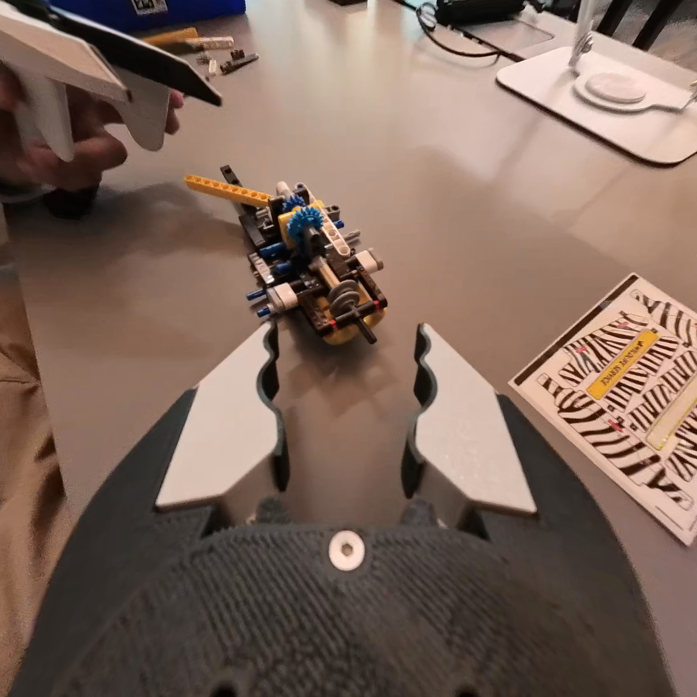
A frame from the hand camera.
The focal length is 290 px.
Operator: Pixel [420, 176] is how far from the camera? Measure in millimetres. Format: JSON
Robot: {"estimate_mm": 270}
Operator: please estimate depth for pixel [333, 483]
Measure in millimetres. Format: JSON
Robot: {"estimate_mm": 152}
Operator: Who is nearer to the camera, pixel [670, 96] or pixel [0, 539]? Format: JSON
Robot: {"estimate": "pixel [0, 539]"}
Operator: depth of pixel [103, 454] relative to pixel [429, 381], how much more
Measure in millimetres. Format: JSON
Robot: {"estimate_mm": 57}
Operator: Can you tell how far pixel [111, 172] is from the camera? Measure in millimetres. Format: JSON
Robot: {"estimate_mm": 266}
